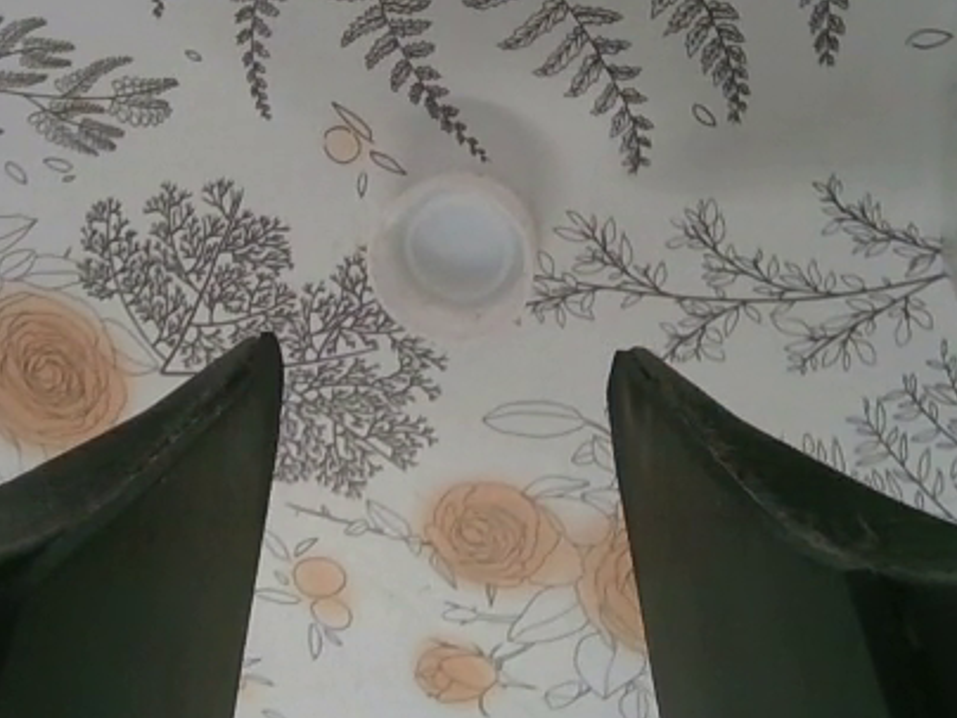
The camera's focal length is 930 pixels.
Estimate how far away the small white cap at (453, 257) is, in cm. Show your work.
Real size ≈ 3.3 cm
Opposite edges: (368, 257), (534, 257)
Size in the image = 534 − 368 = 166 px
Distance = focal length × real size / size in the image = 930 × 3.3 / 166 = 18.5 cm
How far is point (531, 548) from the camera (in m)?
0.20
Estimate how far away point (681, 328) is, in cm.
18.1
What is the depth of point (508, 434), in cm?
19.4
